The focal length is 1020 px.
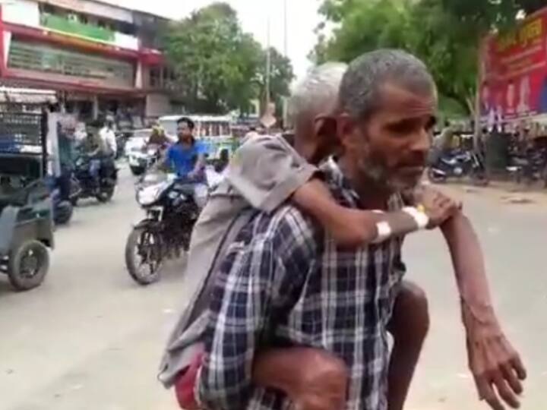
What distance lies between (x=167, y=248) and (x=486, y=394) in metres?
7.13

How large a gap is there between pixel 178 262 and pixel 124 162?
20706 millimetres

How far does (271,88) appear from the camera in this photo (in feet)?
194

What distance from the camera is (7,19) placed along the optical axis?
37.9 meters

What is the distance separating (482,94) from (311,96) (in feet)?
80.8

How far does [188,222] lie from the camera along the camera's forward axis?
909cm

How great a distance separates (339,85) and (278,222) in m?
0.32

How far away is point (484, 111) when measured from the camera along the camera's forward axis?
25.8 m

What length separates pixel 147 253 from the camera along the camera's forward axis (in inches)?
335

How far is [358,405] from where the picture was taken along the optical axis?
1.76 m

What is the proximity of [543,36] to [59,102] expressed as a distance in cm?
1280

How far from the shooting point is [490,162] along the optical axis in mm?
24406

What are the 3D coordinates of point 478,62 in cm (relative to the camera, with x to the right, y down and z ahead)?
(522, -363, 2600)

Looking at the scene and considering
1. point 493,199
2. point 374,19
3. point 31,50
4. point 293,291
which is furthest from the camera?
point 31,50

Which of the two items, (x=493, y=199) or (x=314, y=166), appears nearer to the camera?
(x=314, y=166)

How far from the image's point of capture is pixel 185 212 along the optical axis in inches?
354

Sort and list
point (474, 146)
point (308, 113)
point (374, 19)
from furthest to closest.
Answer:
point (374, 19)
point (474, 146)
point (308, 113)

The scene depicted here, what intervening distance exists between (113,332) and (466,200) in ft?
41.5

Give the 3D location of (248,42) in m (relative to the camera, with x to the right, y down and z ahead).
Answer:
(-1.32, -8.68, 54.34)

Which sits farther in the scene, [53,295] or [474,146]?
[474,146]

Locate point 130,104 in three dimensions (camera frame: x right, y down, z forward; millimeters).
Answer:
(-7407, -5207, 52750)

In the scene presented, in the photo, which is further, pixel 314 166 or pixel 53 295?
pixel 53 295

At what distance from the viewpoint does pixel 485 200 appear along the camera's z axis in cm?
1806
